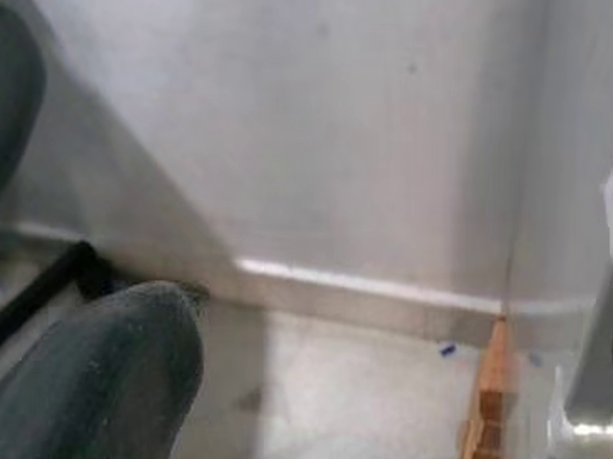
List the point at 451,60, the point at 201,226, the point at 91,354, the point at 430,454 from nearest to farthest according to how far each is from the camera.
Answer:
the point at 91,354
the point at 451,60
the point at 430,454
the point at 201,226

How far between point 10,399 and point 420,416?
0.851 m

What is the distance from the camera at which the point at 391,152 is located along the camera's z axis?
774 millimetres

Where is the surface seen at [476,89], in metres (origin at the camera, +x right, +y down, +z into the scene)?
(0.174, -0.143, 0.688)

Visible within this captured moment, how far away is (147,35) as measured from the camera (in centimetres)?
77.8

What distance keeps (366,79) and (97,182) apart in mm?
428

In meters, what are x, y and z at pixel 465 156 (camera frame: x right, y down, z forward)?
(0.177, -0.081, 0.746)

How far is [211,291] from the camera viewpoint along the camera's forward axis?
40.54 inches

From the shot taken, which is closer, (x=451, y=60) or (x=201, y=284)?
(x=451, y=60)

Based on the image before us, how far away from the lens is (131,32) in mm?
783

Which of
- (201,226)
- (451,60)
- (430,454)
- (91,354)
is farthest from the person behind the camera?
(201,226)

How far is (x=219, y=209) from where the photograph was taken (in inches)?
36.09

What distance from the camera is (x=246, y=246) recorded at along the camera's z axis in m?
0.949

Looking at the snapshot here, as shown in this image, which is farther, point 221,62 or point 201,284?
point 201,284

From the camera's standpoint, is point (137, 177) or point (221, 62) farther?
point (137, 177)

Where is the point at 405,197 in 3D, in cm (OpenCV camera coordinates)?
(11.8, -3.7, 80.8)

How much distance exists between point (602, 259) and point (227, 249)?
77.8cm

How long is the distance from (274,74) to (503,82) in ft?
0.812

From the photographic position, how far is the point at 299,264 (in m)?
0.938

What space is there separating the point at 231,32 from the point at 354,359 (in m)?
0.462

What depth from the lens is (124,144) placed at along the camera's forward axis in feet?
2.924

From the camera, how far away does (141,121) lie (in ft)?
2.819

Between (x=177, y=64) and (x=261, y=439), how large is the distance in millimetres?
474
